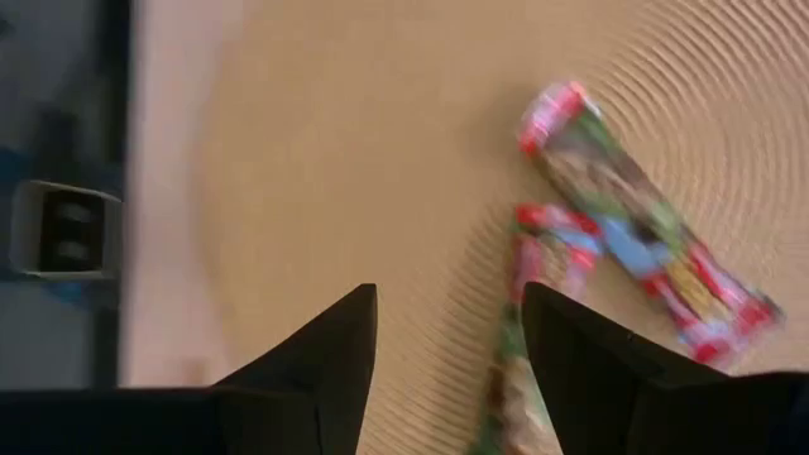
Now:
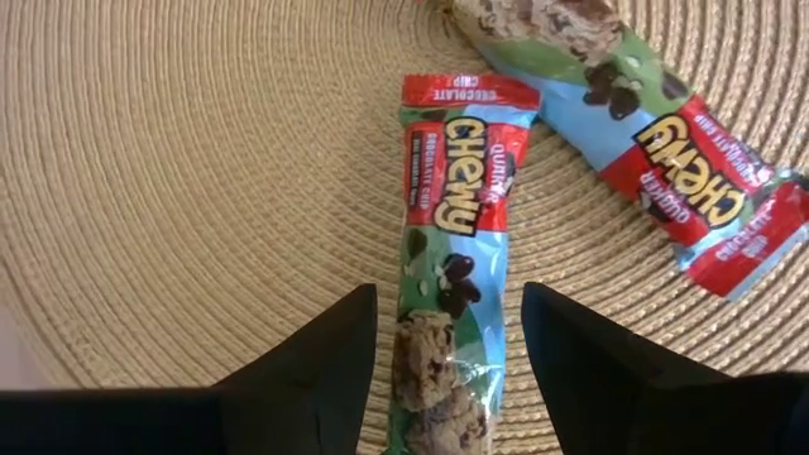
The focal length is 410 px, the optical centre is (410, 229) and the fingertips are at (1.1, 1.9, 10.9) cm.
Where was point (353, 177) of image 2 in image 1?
[467, 261]
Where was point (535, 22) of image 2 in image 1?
[600, 182]
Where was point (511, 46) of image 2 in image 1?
[584, 197]
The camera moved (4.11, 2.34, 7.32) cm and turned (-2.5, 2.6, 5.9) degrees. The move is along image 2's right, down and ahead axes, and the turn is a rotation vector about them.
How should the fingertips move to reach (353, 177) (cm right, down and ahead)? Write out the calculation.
Match in image 1: (467, 261)
Lens distortion: small
Corrected for the turn = (467, 261) rotated by (2.5, -2.6, -5.9) degrees = (450, 238)
Shift in x = 450 − 353 = 97 px
Pixels from centre = 450 − 410 = 40 px
Depth = (focal length × move right − pixels from centre × move ahead) ÷ shift = (410 × 4.11 − 40 × 7.32) ÷ 97 = (1685.1 − 292.8) ÷ 97 = 1392.3 ÷ 97 = 14.4 cm
Right of the camera = (x − centre x) × depth ÷ focal length = (353 − 410) × 14.4 ÷ 410 = -2.0 cm
Down from the camera = (y − centre y) × depth ÷ focal length = (177 − 229) × 14.4 ÷ 410 = -1.8 cm
Offset = (right, down, depth) − fingertips = (-2.0, -1.8, 14.4) − (1.1, 1.9, 10.9) = (-3.1, -3.7, 3.5) cm
If I closed now, would that point be between the fingertips? no
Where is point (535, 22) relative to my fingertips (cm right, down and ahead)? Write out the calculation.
Match in image 1: (600, 182)
Lens distortion: small
Corrected for the turn = (600, 182) rotated by (2.5, -2.6, -5.9) degrees = (572, 147)
Shift in y = 147 − 22 = 125 px
Pixels from centre = 147 − 229 = -82 px
Depth = (focal length × move down − pixels from centre × move ahead) ÷ shift = (410 × 2.34 − (-82) × 7.32) ÷ 125 = (959.4 − (-600.24)) ÷ 125 = 1559.64 ÷ 125 = 12.5 cm
Right of the camera = (x − centre x) × depth ÷ focal length = (535 − 410) × 12.5 ÷ 410 = 3.8 cm
Down from the camera = (y − centre y) × depth ÷ focal length = (22 − 229) × 12.5 ÷ 410 = -6.3 cm
Offset = (right, down, depth) − fingertips = (3.8, -6.3, 12.5) − (1.1, 1.9, 10.9) = (2.7, -8.2, 1.6) cm
If I closed now, would that point be between the fingertips? no
